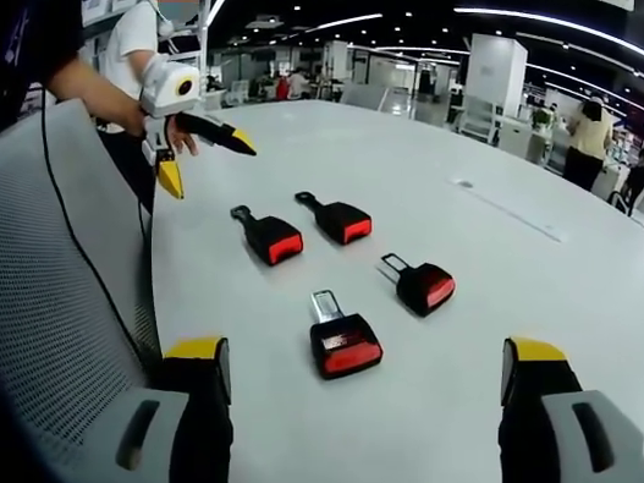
Q: Find how much deeper the surface at [482, 219] is than the surface at [387, 274] in this image. Give it in inches. Roughly is fine.
A: Around 5 inches
Q: When you look at this picture and think about how far things are from the camera, which would you say is nearer, the surface at [210, 309] or the surface at [402, 355]?
A: The surface at [402, 355]
Q: I want the one farther from the camera, the surface at [323, 307] or the surface at [527, 207].
A: The surface at [527, 207]
Q: Determine whether the surface at [347, 177] is located at a distance greater than 30 inches from the camera. (yes/no)
A: No
Q: how far is the surface at [323, 307] from the surface at [402, 355] in real life
Give it in inches. Roughly is fine.
A: Around 4 inches
